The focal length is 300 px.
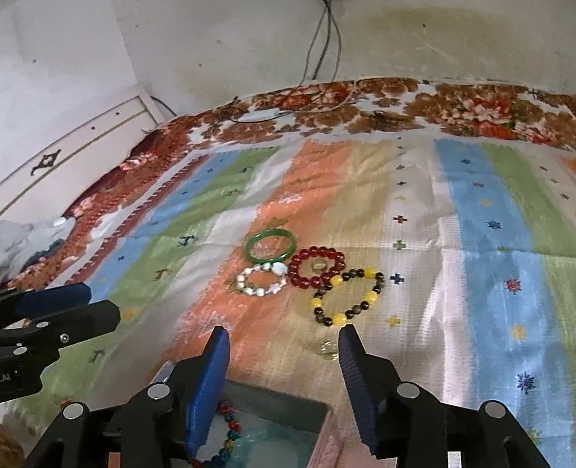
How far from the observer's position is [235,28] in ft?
3.109

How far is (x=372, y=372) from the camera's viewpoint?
83mm

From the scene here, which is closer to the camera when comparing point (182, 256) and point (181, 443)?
point (181, 443)

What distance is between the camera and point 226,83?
110.9 centimetres

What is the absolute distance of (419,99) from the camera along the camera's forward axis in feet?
2.589

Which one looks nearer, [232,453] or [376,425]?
[376,425]

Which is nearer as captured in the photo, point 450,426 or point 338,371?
point 450,426

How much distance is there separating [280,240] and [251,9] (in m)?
0.976

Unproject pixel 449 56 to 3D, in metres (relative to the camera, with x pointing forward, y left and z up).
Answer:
(0.778, -0.541, 0.621)

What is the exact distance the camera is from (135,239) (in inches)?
21.12

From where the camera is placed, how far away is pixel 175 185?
0.724 m

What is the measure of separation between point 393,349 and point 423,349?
0.029 m

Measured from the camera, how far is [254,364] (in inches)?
10.65

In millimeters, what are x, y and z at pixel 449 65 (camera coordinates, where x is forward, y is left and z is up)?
(799, -545, 591)

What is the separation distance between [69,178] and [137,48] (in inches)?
28.10

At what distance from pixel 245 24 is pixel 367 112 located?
1.976 ft

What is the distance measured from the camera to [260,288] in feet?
1.163
